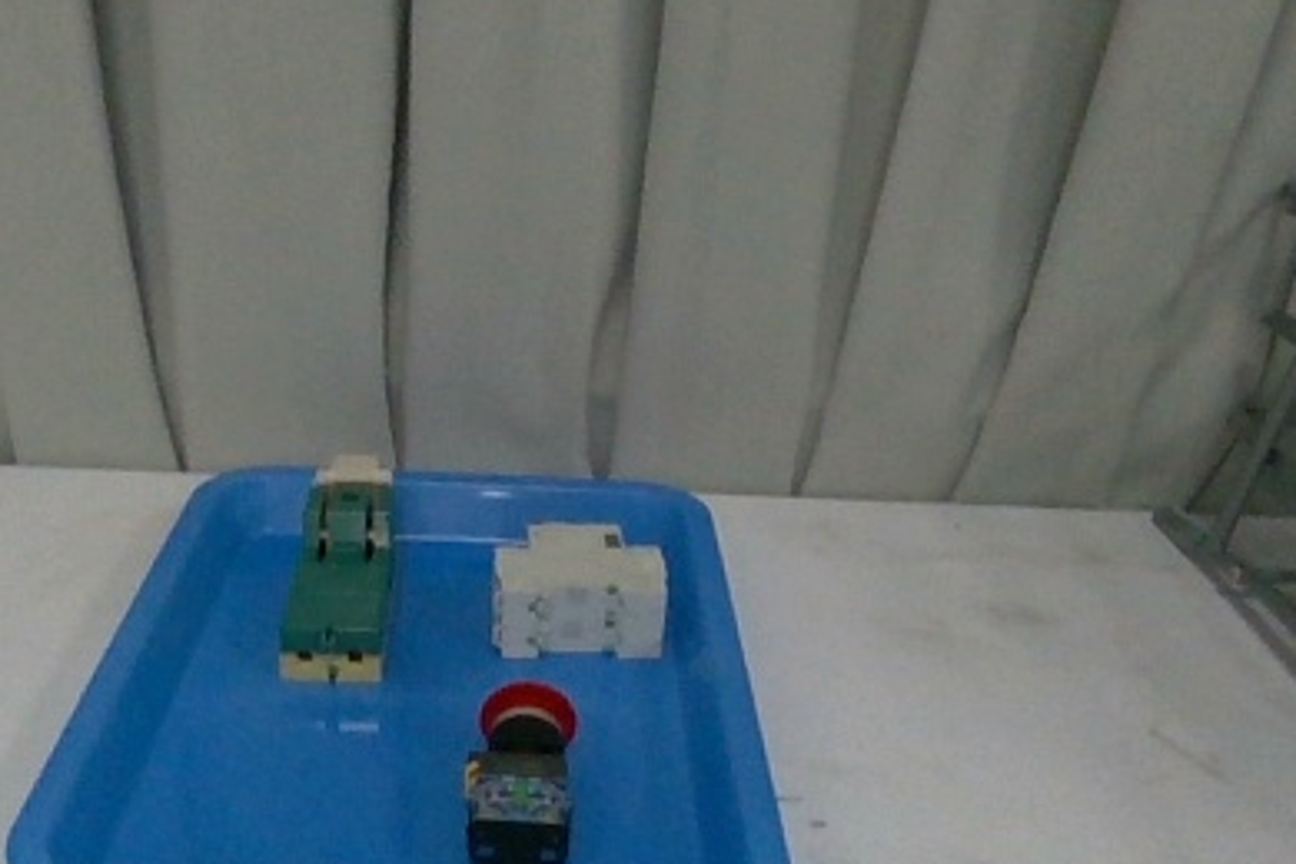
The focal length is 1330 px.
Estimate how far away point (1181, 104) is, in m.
0.61
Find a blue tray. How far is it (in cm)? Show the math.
Pixel: (224, 795)
Edges: (88, 690), (756, 722)
Span in pixels = √((756 − 88)² + (722 − 690)²) = 669 px
Actual span ≈ 26.0 cm
Depth = focal length × actual span ÷ span in pixels = 1330 × 26.0 ÷ 669 = 51.7 cm
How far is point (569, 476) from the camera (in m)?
0.74
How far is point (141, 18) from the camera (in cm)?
60.6
